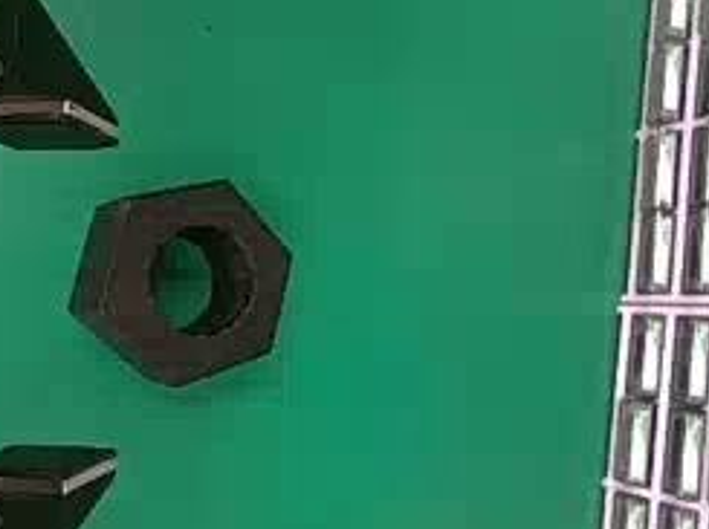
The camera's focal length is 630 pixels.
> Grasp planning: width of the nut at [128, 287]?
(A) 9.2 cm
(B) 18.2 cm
A
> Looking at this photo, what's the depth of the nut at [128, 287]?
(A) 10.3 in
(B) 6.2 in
A
